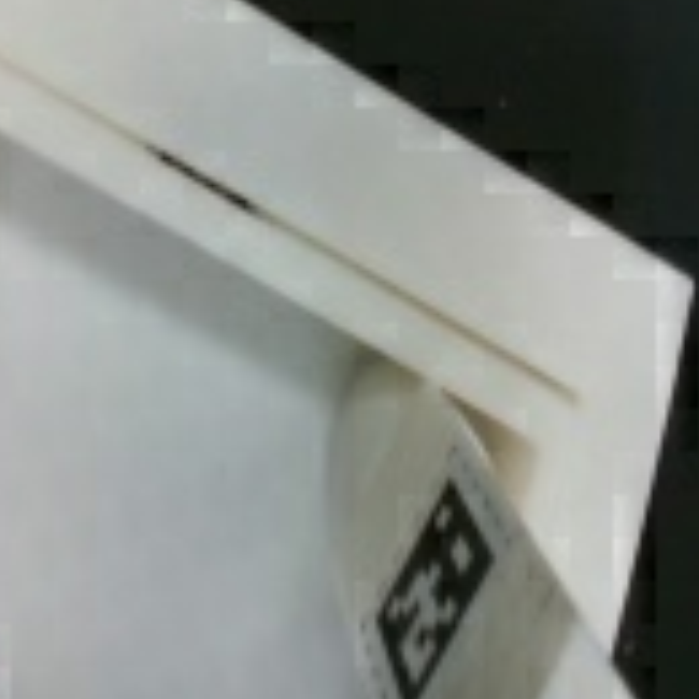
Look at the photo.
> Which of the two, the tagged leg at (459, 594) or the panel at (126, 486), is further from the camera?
panel
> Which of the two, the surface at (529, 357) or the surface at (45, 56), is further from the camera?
surface at (529, 357)
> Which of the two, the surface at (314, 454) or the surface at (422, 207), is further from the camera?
surface at (314, 454)
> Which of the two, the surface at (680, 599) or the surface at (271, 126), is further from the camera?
surface at (680, 599)
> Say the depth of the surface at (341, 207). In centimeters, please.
17.0
